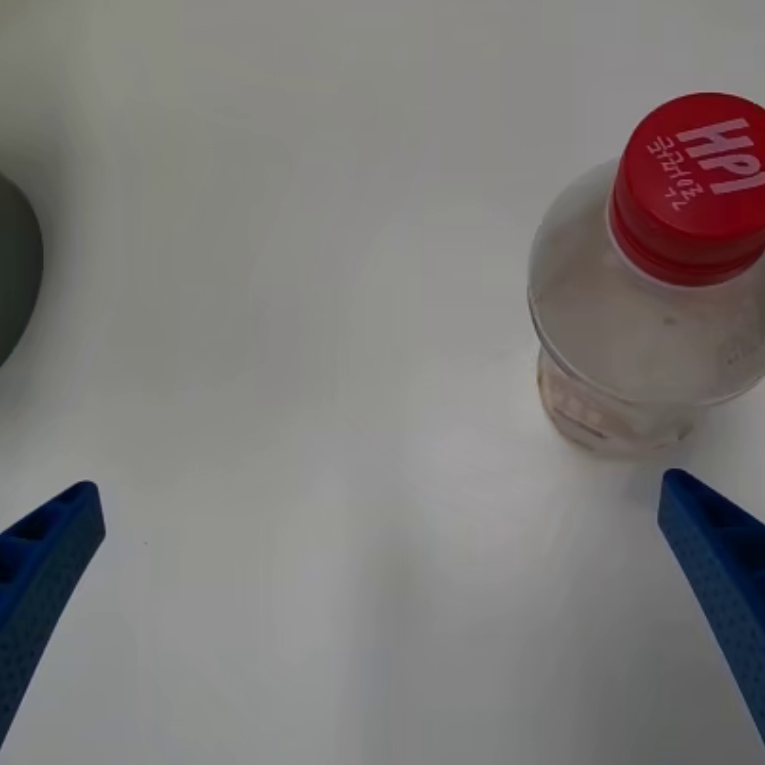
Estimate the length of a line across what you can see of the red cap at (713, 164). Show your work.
True size ≈ 3.6 cm
Opposite edges: (656, 279), (745, 100)
Apparent size = √((745 − 656)² + (279 − 100)²) = 200 px
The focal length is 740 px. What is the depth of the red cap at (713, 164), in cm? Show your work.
Depth = focal length × true size ÷ apparent size = 740 × 3.6 ÷ 200 = 13.3 cm
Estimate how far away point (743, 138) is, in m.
0.129
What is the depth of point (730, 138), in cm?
13.0
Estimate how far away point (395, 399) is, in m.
0.346
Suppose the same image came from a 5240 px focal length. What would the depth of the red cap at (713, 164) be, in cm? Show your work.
Depth = focal length × true size ÷ apparent size = 5240 × 3.6 ÷ 200 = 94.3 cm
